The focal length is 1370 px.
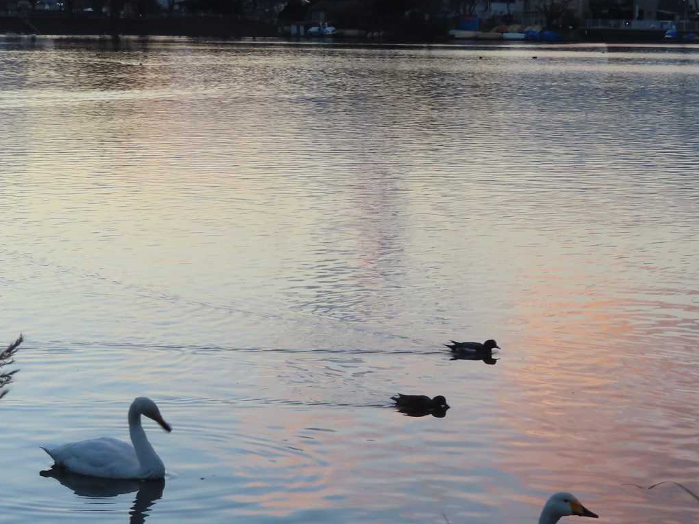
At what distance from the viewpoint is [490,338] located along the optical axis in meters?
11.2

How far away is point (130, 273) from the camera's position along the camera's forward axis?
13985 mm

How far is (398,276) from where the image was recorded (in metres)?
13.9

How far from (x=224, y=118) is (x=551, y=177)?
1300cm

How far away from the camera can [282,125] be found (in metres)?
31.2

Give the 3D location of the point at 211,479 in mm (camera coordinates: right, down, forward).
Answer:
(-821, 1294, 8148)

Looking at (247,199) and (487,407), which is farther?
(247,199)

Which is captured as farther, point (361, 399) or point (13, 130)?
point (13, 130)

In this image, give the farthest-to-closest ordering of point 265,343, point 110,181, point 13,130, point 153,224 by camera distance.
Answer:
point 13,130, point 110,181, point 153,224, point 265,343

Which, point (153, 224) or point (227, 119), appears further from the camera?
point (227, 119)

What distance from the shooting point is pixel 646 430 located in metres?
8.80

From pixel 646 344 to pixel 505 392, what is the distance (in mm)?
1754

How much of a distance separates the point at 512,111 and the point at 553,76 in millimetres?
21449

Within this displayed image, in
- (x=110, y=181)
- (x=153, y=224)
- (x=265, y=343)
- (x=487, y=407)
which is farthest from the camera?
(x=110, y=181)

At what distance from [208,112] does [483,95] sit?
1078 cm

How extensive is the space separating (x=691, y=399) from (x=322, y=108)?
2777 cm

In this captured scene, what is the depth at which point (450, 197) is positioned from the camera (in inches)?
771

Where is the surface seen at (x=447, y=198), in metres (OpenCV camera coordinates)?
(1.40, -0.91, 19.51)

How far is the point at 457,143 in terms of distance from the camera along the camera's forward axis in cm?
2760

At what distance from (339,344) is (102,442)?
3.54m

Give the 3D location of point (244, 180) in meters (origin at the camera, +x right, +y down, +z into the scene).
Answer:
(-1.62, -1.26, 21.44)

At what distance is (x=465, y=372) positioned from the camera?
10.4m

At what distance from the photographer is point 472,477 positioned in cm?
811
